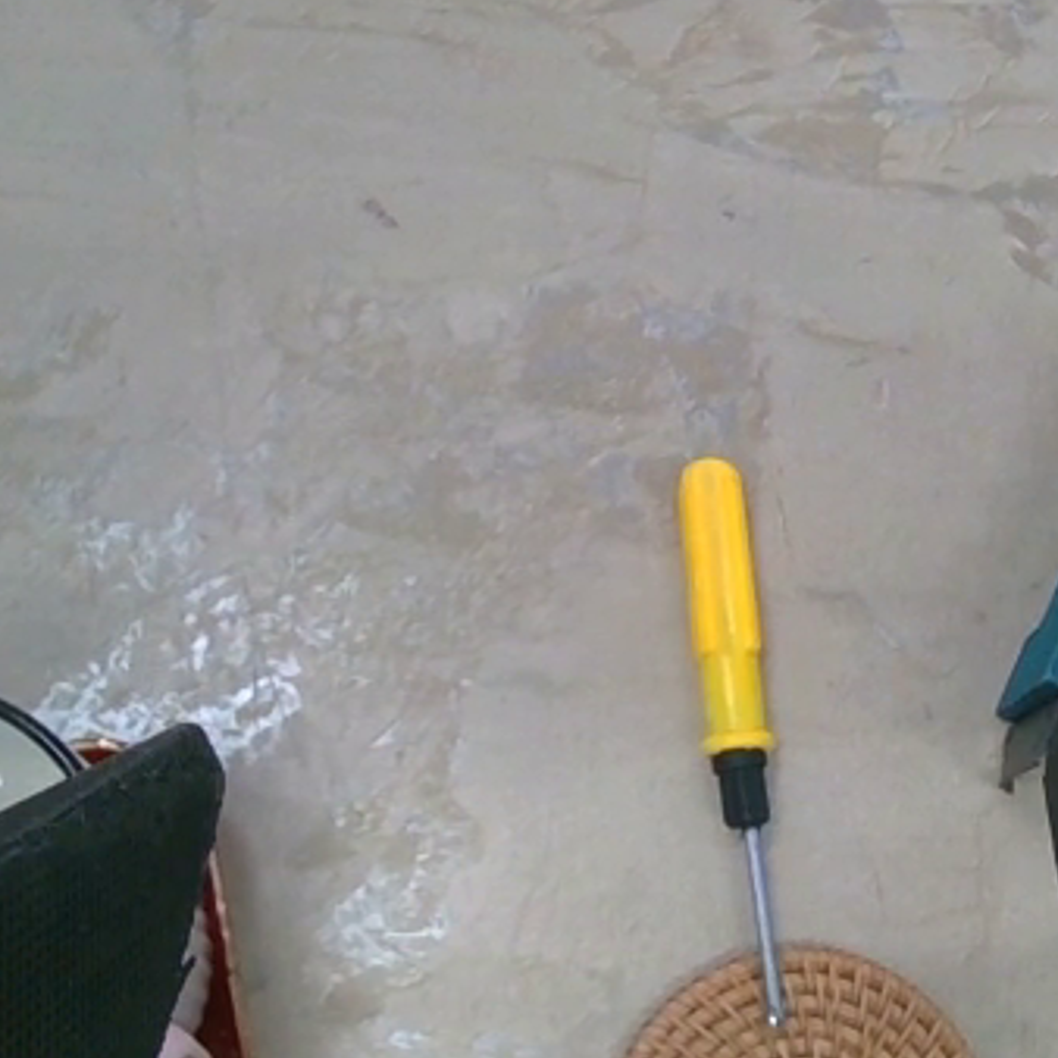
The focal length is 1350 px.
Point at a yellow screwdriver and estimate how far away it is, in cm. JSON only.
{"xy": [715, 493], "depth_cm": 36.5}
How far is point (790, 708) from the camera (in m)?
0.361
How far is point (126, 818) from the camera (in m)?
0.122
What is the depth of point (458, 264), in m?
0.397
